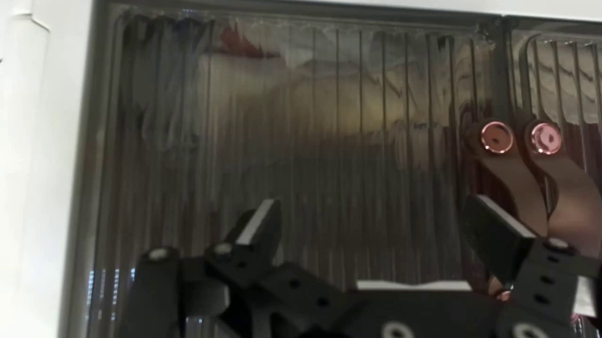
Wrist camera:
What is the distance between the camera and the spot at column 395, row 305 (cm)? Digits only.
8.5

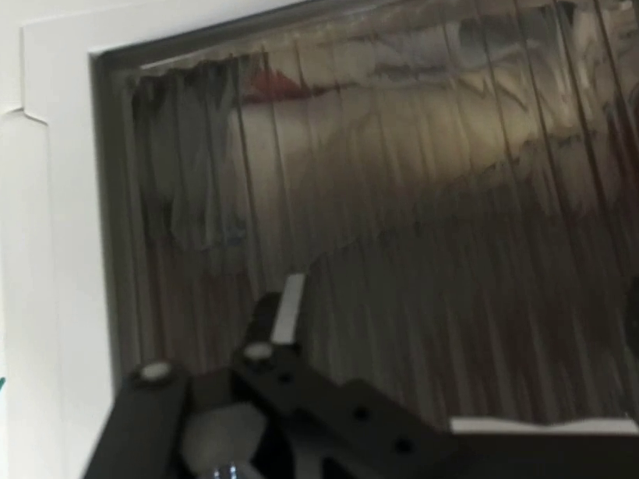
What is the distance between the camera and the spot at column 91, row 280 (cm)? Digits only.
20.1

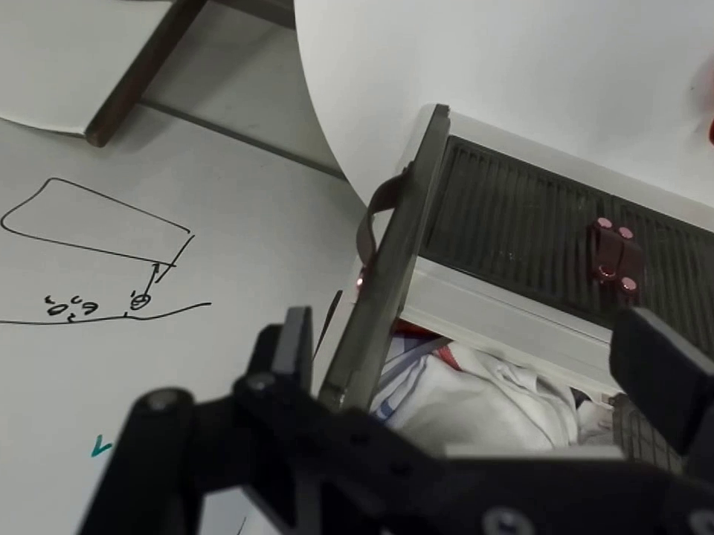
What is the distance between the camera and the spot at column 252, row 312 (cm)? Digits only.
80.8

